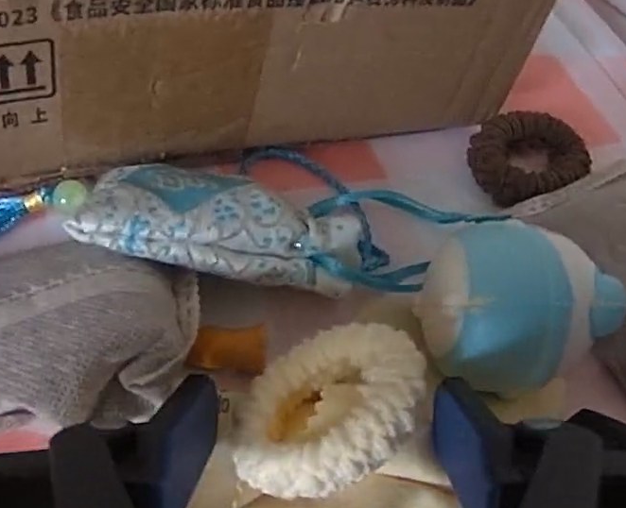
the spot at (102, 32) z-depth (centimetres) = 16.0
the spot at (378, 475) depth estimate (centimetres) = 15.3
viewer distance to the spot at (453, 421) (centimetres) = 12.1
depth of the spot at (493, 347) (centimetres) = 16.5
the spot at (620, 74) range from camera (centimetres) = 31.2
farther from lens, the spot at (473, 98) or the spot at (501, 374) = spot at (473, 98)
